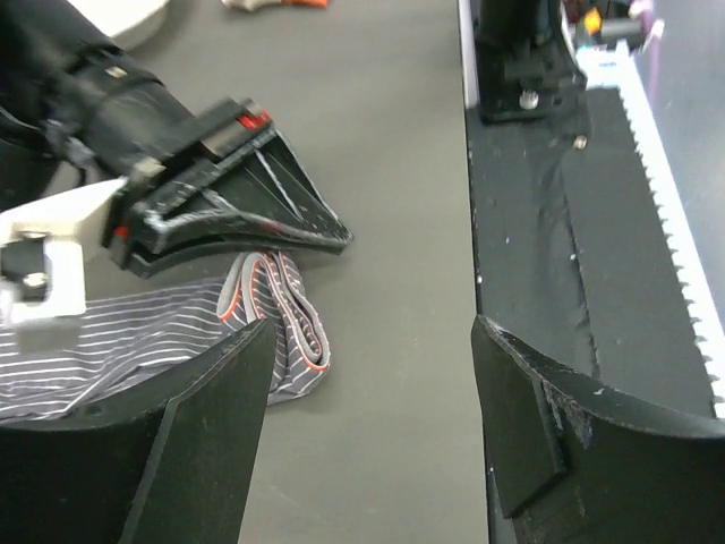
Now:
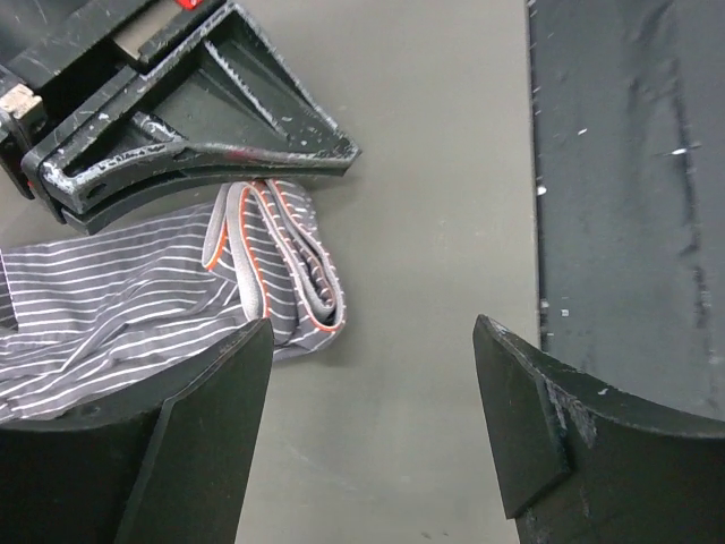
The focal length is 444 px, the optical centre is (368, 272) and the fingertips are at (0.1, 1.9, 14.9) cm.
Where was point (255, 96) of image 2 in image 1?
[285, 190]
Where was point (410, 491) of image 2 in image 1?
[376, 523]
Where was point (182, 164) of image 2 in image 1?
[229, 229]
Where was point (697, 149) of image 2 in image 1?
[582, 254]
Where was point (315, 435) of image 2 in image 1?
[294, 475]
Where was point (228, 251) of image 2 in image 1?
[240, 306]
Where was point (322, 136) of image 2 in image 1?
[327, 223]
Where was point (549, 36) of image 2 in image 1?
[483, 177]
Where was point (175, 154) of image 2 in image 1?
[229, 219]
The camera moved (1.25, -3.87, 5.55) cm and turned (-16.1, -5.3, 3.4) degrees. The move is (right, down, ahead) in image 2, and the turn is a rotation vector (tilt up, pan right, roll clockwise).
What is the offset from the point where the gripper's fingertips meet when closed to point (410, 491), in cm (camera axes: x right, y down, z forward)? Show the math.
Same point in image 1: (376, 523)
Lens distortion: small
Without the rotation = (376, 523) rotated by (16.1, 5.3, -3.4) degrees = (424, 377)
Disparity in y = 377 - 491 = -114 px
Pixels from centre = 377 - 272 = 105 px
Depth = (focal length * move down - pixels from centre * move ahead) / disparity = (444 * (-3.87) - 105 * 5.55) / (-114) = (-1718.28 - 582.75) / (-114) = -2301.03 / (-114) = 20.2 cm
Right of the camera = (x - centre x) * depth / focal length = (410 - 368) * 20.2 / 444 = 1.9 cm
Down from the camera = (y - centre y) * depth / focal length = (491 - 272) * 20.2 / 444 = 10.0 cm
Offset = (right, down, depth) - fingertips = (1.9, 10.0, 20.2) - (0.1, 1.9, 14.9) = (1.8, 8.1, 5.3) cm
Between the fingers? no
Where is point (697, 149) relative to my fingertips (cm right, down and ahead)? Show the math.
Same point in image 1: (582, 254)
Lens distortion: small
Without the rotation = (582, 254) rotated by (16.1, 5.3, -3.4) degrees = (645, 104)
Disparity in x = 645 - 697 = -52 px
Pixels from centre = 645 - 368 = 277 px
Depth = (focal length * move right - pixels from centre * move ahead) / disparity = (444 * 1.25 - 277 * 5.55) / (-52) = (555 - 1537.35) / (-52) = -982.35 / (-52) = 18.9 cm
Right of the camera ≈ 14.2 cm
Down from the camera ≈ -5.3 cm
Offset = (right, down, depth) - fingertips = (14.2, -5.3, 18.9) - (0.1, 1.9, 14.9) = (14.1, -7.2, 4.0) cm
Between the fingers? no
